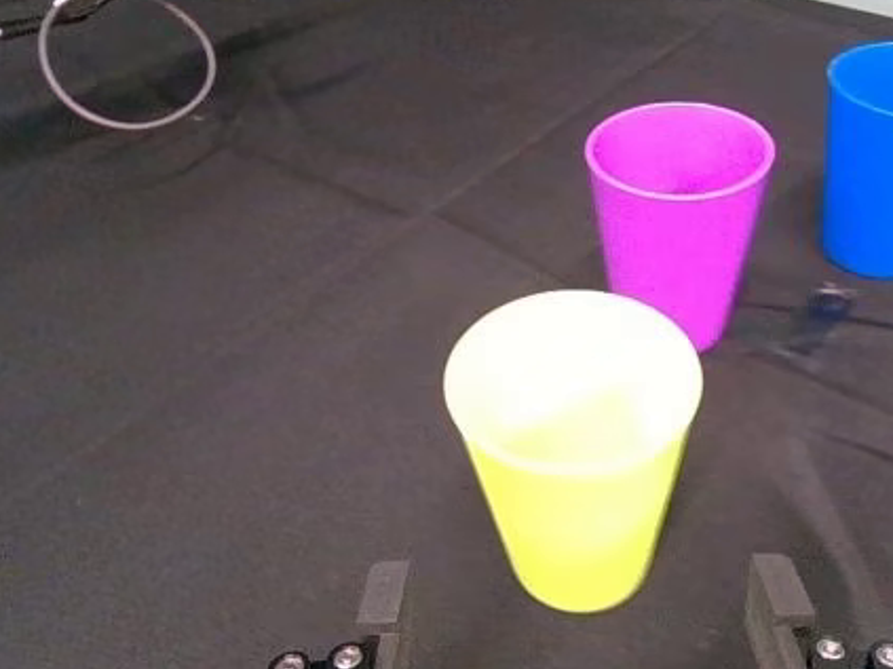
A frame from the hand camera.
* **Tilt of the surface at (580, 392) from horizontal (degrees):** 74
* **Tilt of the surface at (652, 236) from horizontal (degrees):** 82
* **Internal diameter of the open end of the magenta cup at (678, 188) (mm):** 60
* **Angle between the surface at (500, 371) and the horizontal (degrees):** 72
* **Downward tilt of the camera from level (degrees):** 43
